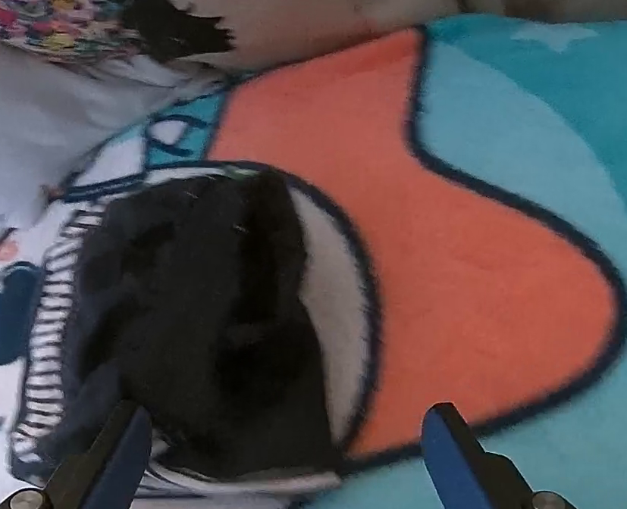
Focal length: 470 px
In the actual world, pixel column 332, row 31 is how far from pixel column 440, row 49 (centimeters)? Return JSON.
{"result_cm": 6.6}

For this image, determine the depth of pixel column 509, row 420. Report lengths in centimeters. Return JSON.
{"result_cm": 15.0}

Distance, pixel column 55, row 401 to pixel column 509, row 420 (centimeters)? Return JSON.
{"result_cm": 17.9}

